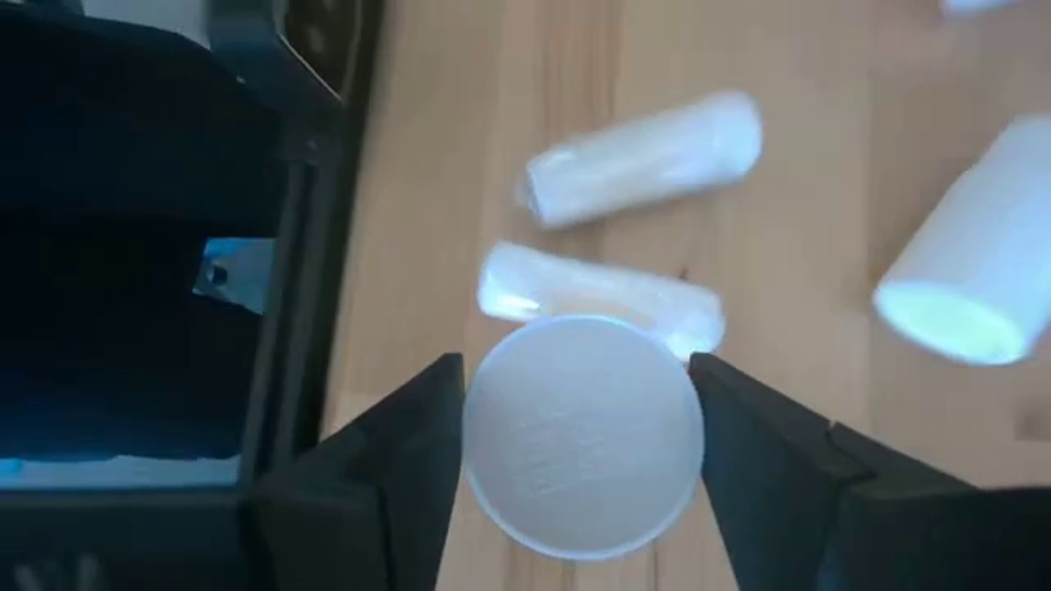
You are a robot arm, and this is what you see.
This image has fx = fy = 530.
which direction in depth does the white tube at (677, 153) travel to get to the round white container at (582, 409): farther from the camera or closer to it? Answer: Closer
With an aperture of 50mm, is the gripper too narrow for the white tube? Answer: No
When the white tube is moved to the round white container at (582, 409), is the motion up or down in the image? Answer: Down
